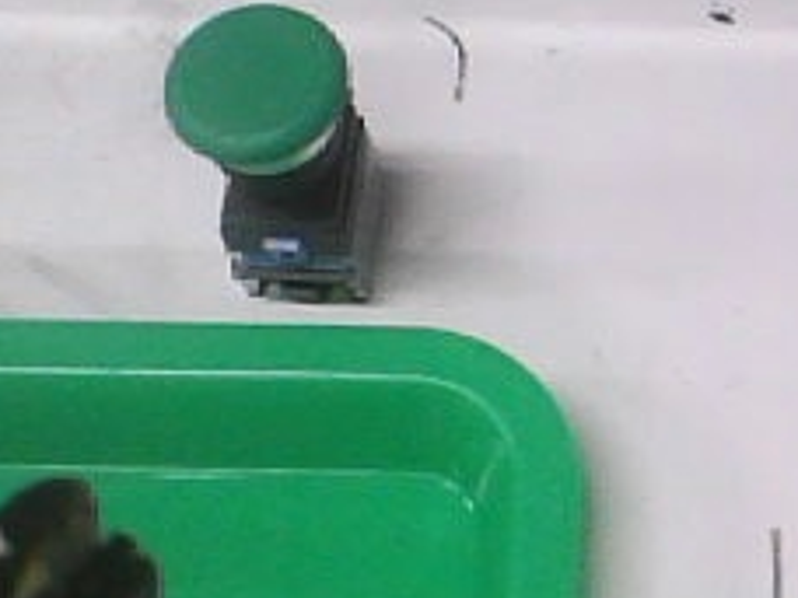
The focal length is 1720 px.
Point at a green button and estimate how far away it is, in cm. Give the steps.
Pixel: (257, 75)
Endpoints: (196, 149), (320, 26)
Apparent span = √((320 − 196)² + (149 − 26)²) = 175 px
Real span ≈ 3.6 cm
Depth = focal length × real span ÷ apparent span = 1720 × 3.6 ÷ 175 = 35.4 cm
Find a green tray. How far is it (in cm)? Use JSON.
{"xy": [351, 501], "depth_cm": 38.1}
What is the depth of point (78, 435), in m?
0.379
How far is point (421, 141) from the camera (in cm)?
43.1
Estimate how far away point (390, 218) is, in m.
0.420
